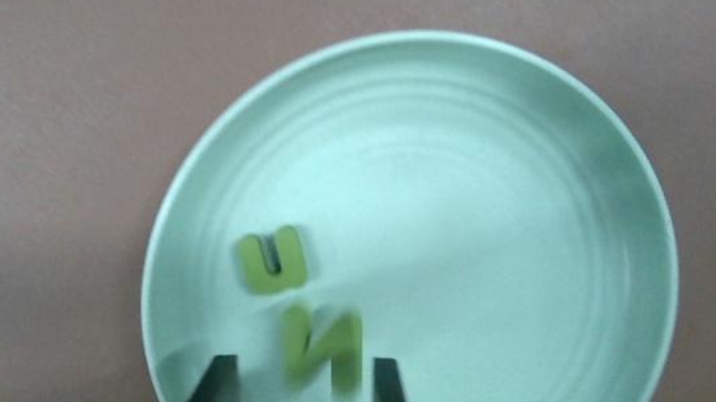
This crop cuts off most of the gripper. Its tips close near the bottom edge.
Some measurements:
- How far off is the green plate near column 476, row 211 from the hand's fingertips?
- 9.8 centimetres.
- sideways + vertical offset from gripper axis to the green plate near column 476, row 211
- Right: 6.6 centimetres; up: 5.6 centimetres.
